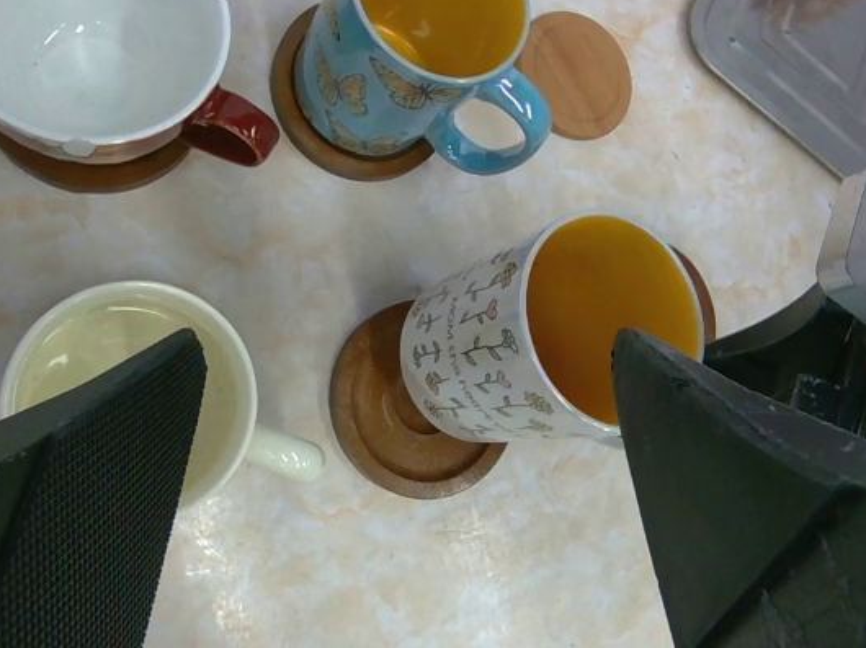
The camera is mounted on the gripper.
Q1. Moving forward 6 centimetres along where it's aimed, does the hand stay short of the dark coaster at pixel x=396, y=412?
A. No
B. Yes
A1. B.

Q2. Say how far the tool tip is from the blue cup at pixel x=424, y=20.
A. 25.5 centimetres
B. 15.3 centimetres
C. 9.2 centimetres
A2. A.

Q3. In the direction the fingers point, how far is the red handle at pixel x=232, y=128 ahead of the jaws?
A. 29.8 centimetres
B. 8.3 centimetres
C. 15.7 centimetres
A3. C.

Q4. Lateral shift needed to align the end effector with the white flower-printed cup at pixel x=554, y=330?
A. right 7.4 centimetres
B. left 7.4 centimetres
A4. A.

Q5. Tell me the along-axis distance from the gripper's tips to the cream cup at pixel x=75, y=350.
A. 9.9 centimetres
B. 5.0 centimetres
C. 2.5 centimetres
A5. A.

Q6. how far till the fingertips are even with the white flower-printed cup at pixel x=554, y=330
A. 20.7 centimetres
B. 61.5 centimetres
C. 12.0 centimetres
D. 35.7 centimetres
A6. C.

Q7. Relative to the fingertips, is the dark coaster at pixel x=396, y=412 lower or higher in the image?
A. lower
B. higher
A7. A.

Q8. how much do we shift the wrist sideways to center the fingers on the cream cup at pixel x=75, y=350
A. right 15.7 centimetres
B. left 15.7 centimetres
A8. B.

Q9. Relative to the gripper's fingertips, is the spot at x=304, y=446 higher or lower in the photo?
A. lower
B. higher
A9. A.

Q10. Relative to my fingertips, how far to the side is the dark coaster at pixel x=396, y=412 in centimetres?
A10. left 0.6 centimetres

